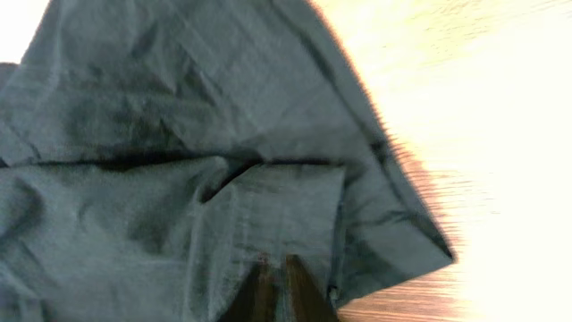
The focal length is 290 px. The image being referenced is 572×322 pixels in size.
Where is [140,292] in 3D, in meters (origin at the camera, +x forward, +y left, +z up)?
(0.214, 0.106, -0.098)

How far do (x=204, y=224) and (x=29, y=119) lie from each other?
0.128m

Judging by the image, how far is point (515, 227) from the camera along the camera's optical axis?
0.501 ft

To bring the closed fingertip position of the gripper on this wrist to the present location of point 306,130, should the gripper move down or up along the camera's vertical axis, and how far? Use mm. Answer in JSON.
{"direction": "up", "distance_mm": 52}

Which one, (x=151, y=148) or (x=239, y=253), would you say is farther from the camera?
(x=151, y=148)

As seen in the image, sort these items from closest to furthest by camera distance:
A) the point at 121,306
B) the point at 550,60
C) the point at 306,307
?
the point at 306,307, the point at 550,60, the point at 121,306

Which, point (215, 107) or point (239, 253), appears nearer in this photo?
point (239, 253)

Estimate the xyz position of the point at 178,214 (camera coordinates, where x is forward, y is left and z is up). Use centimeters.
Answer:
(17.8, 6.4, -3.3)

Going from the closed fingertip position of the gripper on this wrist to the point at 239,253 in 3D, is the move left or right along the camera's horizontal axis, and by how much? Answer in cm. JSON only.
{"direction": "left", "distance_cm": 2.3}

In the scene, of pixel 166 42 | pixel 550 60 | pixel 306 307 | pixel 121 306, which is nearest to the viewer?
pixel 306 307

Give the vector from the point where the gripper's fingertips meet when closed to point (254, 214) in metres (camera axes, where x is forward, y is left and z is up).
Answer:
(0.054, 0.015, 0.007)

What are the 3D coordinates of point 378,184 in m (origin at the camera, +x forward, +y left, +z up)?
(0.165, -0.054, -0.014)

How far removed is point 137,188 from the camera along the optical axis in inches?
6.74

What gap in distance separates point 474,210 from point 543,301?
0.208 ft

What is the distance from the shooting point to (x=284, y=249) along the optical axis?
0.149m

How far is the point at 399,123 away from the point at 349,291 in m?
0.107

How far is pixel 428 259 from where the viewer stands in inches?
6.45

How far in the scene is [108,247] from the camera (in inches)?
6.84

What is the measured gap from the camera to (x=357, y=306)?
0.193 meters

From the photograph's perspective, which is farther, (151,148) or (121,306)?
(121,306)

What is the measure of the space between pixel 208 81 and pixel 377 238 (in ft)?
0.440

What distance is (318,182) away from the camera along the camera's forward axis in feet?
0.497

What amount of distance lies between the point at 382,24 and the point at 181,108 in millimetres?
120

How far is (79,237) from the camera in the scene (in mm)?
179

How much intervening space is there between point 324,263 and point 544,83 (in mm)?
136

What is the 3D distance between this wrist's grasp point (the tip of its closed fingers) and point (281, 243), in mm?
55

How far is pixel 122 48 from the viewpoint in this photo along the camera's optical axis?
17.0cm
